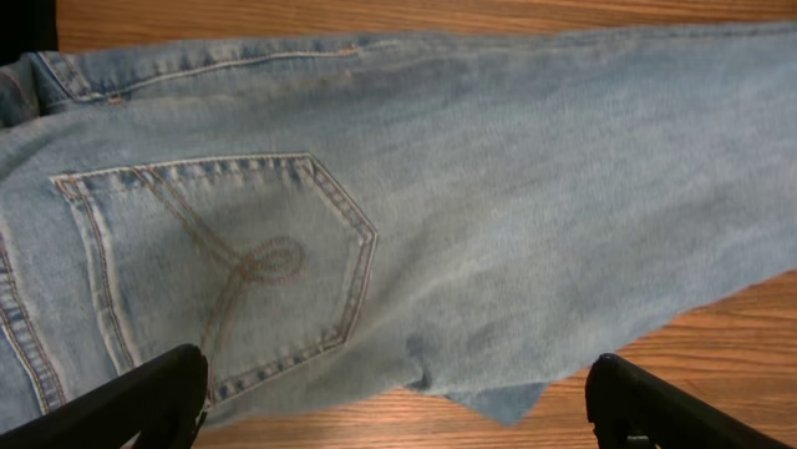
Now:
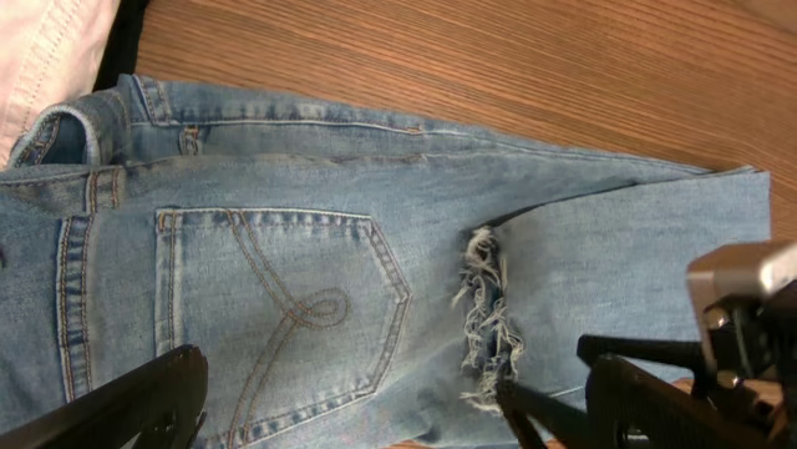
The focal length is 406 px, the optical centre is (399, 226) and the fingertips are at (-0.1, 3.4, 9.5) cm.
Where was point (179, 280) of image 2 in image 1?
[110, 248]
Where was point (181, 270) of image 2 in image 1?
[109, 237]
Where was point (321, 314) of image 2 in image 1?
[273, 267]
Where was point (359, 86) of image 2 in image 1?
[292, 20]
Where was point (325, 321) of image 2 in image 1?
[278, 273]
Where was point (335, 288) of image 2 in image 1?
[284, 237]
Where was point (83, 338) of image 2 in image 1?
[23, 315]
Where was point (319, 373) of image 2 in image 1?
[277, 328]
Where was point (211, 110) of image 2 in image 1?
[127, 74]
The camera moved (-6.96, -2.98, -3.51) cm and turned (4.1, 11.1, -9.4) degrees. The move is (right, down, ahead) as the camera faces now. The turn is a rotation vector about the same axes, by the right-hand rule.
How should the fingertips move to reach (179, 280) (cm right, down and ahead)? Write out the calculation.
Match in image 1: (110, 248)
Lens distortion: small
Corrected for the turn = (110, 248) rotated by (-4.1, -11.1, 9.4) degrees = (-32, 220)
Disparity in x = -32 − 179 = -211 px
Pixels from centre = -32 − 399 = -431 px
Depth = (focal length × move right − pixels from centre × move ahead) / disparity = (406 × (-6.96) − (-431) × (-3.51)) / (-211) = (-2825.76 − 1512.81) / (-211) = -4338.57 / (-211) = 20.6 cm
Right of the camera = (x − centre x) × depth / focal length = (179 − 399) × 20.6 / 406 = -11.2 cm
Down from the camera = (y − centre y) × depth / focal length = (280 − 226) × 20.6 / 406 = 2.7 cm
From the fingertips = (right, down, depth) − fingertips = (-11.2, 2.7, 20.6) − (-0.1, 3.4, 9.5) = (-11.1, -0.7, 11.1) cm
Between the fingers? no
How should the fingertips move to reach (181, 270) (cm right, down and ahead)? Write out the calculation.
Match in image 1: (109, 237)
Lens distortion: small
Corrected for the turn = (109, 237) rotated by (-4.1, -11.1, 9.4) degrees = (-31, 207)
Disparity in x = -31 − 181 = -212 px
Pixels from centre = -31 − 399 = -430 px
Depth = (focal length × move right − pixels from centre × move ahead) / disparity = (406 × (-6.96) − (-430) × (-3.51)) / (-212) = (-2825.76 − 1509.3) / (-212) = -4335.06 / (-212) = 20.4 cm
Right of the camera = (x − centre x) × depth / focal length = (181 − 399) × 20.4 / 406 = -11.0 cm
Down from the camera = (y − centre y) × depth / focal length = (270 − 226) × 20.4 / 406 = 2.2 cm
From the fingertips = (right, down, depth) − fingertips = (-11.0, 2.2, 20.4) − (-0.1, 3.4, 9.5) = (-10.9, -1.2, 10.9) cm
Between the fingers? no
